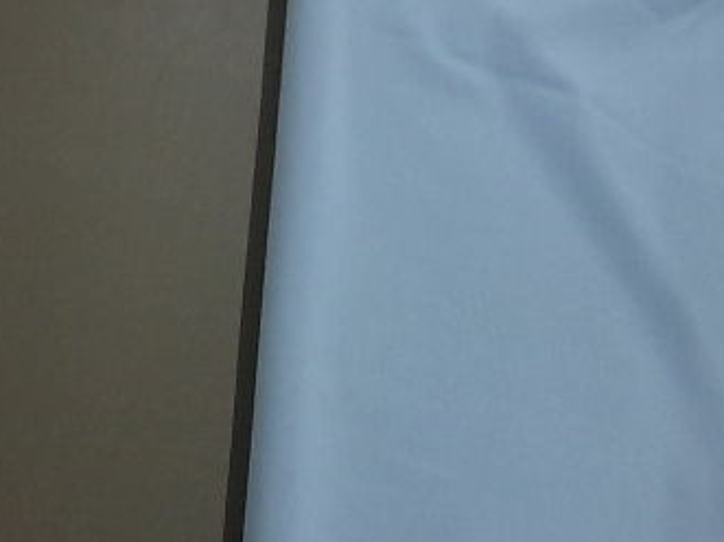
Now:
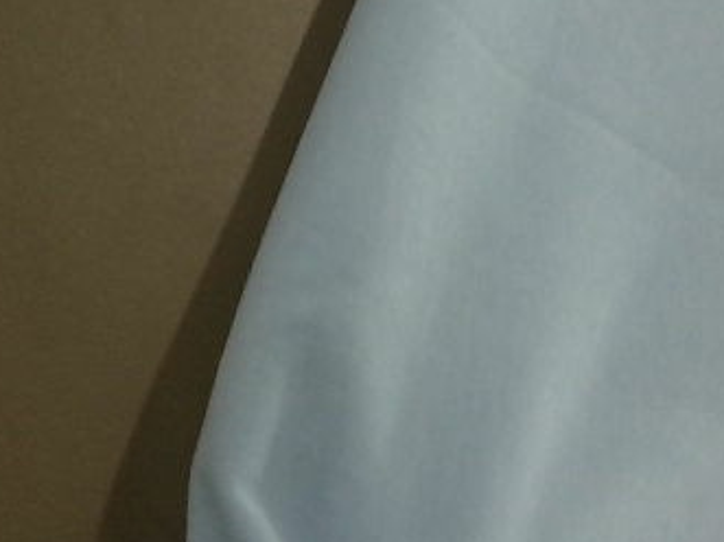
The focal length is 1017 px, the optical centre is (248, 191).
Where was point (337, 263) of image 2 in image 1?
out of view
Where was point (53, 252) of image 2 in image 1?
out of view
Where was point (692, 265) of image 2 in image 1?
out of view
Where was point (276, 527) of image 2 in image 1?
out of view
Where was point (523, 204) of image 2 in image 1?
out of view
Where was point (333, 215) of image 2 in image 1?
out of view
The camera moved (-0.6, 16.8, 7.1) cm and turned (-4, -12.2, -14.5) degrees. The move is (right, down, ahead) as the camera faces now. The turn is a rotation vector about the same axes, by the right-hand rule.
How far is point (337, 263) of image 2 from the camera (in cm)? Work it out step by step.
Match in image 1: out of view, so can't triangulate
Depth by eye ≈ 17.9 cm
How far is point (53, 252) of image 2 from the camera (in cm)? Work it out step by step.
Match in image 1: out of view, so can't triangulate
Depth by eye ≈ 16.2 cm
